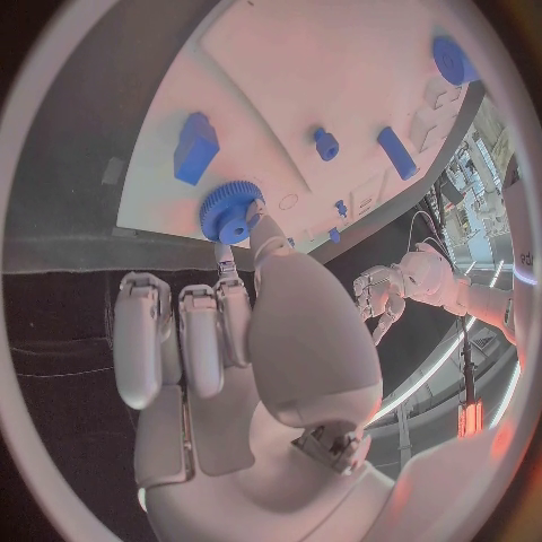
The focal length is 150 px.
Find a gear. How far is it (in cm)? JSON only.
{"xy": [229, 212], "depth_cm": 11.5}
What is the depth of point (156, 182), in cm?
8.1
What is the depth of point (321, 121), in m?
0.074
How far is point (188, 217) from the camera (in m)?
0.125
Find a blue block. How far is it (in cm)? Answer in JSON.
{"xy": [194, 147], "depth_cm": 5.2}
